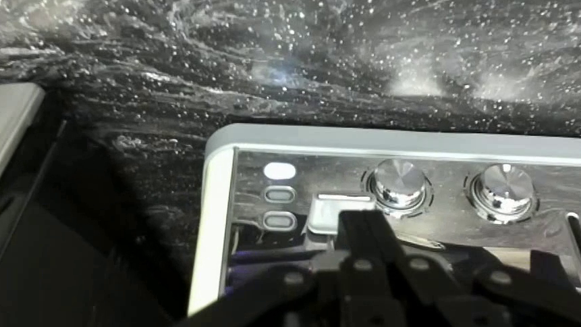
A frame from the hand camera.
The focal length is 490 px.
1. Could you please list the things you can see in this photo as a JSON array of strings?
["pale-framed appliance with a silver panel", "two round metallic knobs", "three oval buttons", "pale lever", "black gripper", "dark speckled surface", "dark object with a pale edge"]
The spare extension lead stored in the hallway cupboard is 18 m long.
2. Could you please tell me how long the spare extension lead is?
The spare extension lead is 18 m long.
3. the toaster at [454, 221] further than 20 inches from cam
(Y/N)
N.
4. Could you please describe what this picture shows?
A black gripper reaches over a pale-framed appliance with a shiny silver control panel, two round knobs and three oval buttons, set against a dark, speckled surface.
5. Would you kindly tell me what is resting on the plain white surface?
The surface is actually dark with pale swirls and speckles, and a pale-framed appliance is on it.
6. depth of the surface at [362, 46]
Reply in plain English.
10.7 inches or so.
